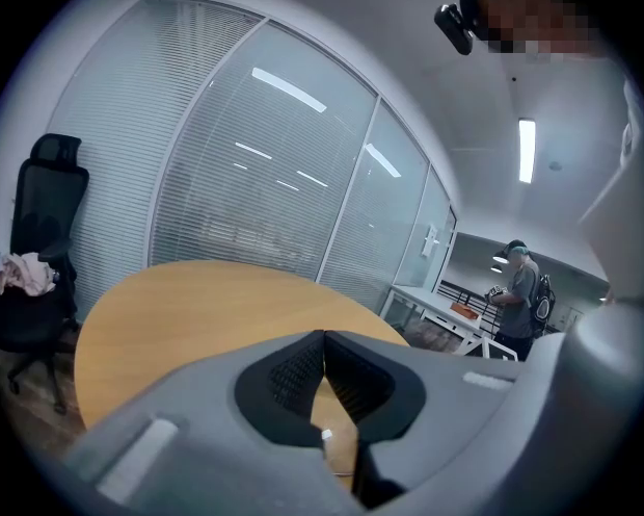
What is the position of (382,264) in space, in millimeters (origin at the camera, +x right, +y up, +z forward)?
(636, -73, 1579)

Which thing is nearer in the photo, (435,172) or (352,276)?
(352,276)

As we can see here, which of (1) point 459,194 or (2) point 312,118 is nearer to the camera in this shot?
(2) point 312,118

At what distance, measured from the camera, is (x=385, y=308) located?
1.829m

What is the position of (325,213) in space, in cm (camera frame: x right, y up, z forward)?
(2.5, 30.9, 106.8)

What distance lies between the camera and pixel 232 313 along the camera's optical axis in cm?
39.1

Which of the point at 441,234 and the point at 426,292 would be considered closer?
the point at 426,292

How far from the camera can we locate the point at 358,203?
1.181 m

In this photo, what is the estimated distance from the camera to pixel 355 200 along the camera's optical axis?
1155mm

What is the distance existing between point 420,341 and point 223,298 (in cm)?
277.0

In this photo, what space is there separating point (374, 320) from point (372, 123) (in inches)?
57.12

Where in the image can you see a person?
(520, 293)

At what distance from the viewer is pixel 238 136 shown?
0.654 meters

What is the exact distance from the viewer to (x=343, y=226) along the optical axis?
1.167 meters

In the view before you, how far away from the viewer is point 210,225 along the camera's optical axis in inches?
28.78

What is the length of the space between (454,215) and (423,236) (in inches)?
63.68

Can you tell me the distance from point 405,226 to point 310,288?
4.550 ft

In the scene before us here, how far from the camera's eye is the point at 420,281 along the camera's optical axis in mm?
2333
